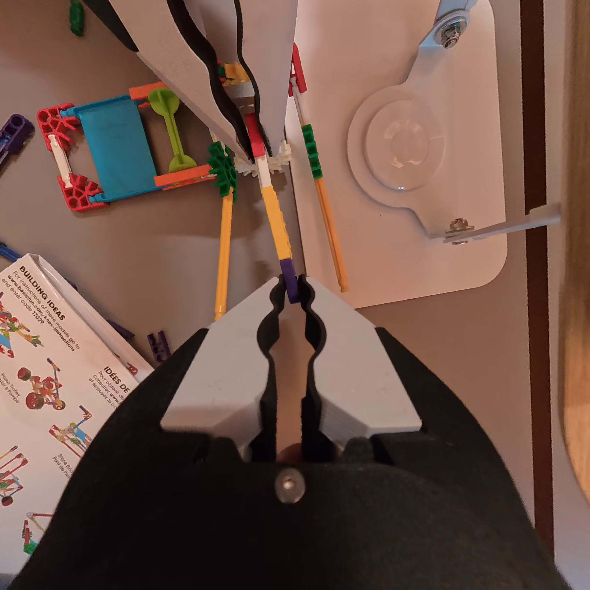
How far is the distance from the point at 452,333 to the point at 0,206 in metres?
0.34

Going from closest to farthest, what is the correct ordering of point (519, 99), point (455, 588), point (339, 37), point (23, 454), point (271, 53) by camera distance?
1. point (455, 588)
2. point (271, 53)
3. point (23, 454)
4. point (339, 37)
5. point (519, 99)

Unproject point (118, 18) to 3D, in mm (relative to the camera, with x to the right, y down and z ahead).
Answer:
(-62, -96, 95)

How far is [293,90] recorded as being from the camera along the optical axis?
180 mm

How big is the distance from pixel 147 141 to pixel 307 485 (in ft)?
0.72

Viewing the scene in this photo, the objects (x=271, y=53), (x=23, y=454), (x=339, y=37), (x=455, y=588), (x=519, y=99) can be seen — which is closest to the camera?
(x=455, y=588)

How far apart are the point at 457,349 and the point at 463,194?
0.416ft

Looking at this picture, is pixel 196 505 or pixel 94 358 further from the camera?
pixel 94 358

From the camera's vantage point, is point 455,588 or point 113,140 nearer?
point 455,588

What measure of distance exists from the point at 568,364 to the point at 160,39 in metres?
0.16

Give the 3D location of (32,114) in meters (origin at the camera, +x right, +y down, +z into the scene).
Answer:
(-0.172, -0.117, 0.176)

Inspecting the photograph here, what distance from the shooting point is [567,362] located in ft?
0.20

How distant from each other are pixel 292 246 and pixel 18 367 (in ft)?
0.65

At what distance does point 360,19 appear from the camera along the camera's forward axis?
0.20m

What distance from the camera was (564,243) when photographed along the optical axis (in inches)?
2.42

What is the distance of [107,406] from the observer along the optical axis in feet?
0.57

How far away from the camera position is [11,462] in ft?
0.55

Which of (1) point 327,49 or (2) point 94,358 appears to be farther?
(1) point 327,49

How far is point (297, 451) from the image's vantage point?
0.21 metres

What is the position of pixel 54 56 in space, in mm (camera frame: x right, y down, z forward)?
(-156, -153, 175)

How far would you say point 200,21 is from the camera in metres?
0.14

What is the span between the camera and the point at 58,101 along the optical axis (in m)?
0.18

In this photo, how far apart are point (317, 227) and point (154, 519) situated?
0.18 m
